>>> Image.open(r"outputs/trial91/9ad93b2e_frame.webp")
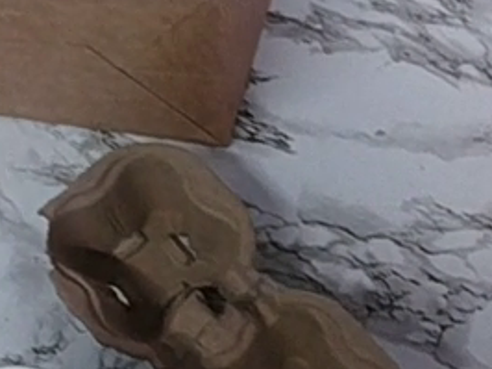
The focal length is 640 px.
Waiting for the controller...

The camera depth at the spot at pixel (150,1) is 11.8 in.
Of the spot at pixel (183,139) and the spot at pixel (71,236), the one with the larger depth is the spot at pixel (183,139).
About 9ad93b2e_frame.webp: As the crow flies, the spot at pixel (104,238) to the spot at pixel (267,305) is 4.0 in.
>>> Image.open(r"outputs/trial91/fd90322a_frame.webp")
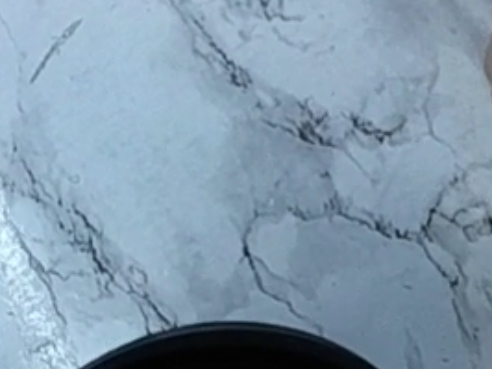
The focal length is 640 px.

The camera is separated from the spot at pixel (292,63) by 8.7 in.
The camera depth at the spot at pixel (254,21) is 8.8 in.
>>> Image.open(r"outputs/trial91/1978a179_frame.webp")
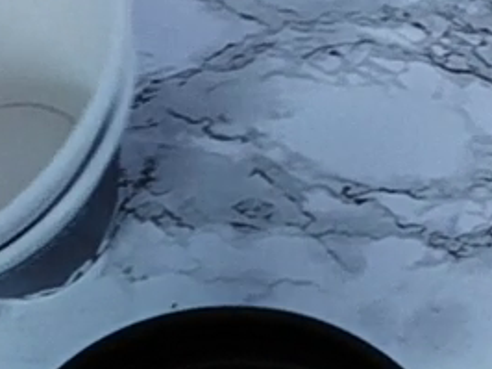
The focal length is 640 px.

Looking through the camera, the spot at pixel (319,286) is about 8.6 in away.
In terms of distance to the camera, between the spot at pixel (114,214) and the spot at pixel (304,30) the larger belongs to the spot at pixel (304,30).
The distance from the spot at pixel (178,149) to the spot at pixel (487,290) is 4.9 in.
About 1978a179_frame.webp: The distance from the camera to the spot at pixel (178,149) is 8.9 in.
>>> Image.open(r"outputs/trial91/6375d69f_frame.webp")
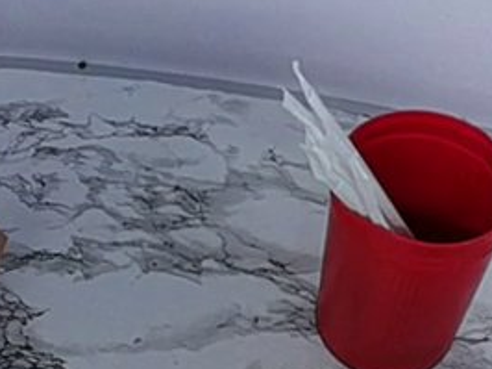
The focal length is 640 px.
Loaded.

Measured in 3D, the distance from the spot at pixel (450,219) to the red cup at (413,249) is 4.3 in.
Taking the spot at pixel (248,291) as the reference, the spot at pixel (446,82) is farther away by 4.9 in.
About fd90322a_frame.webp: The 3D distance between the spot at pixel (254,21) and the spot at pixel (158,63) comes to 1.5 in.
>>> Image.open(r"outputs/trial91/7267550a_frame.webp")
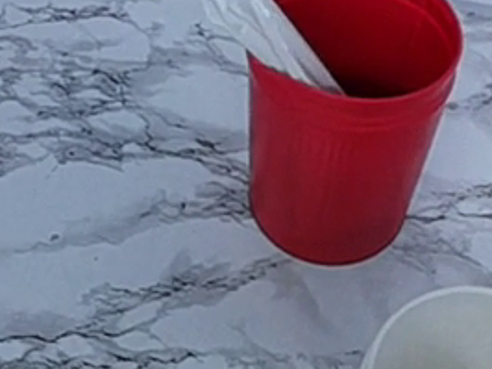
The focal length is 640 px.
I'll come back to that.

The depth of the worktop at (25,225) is 16.2 in.
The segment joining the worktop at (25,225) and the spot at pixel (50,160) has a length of 2.1 in.
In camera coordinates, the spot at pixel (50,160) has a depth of 17.4 in.
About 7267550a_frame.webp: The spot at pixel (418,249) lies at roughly 15.8 in from the camera.
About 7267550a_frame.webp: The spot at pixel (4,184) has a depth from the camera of 16.9 in.
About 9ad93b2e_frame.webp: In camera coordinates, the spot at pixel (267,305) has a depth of 11.9 in.
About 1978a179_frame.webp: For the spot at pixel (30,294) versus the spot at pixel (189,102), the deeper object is the spot at pixel (189,102).
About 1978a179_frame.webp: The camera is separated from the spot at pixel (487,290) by 8.8 in.
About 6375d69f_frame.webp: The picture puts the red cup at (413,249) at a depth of 12.4 in.
